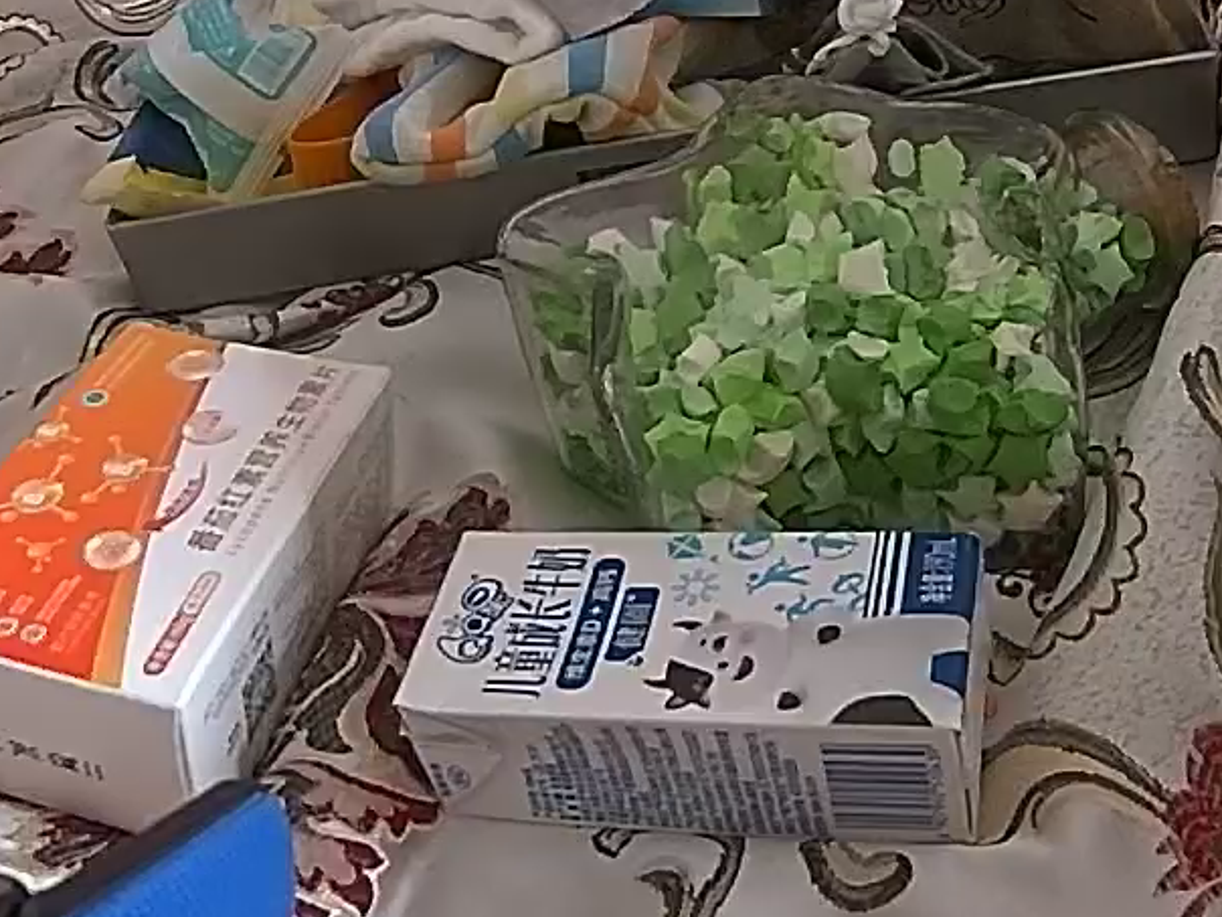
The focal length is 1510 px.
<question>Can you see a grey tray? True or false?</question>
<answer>true</answer>
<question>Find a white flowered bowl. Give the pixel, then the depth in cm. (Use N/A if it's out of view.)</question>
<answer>N/A</answer>
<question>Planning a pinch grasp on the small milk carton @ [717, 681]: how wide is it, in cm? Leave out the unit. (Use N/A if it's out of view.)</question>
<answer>6.2</answer>
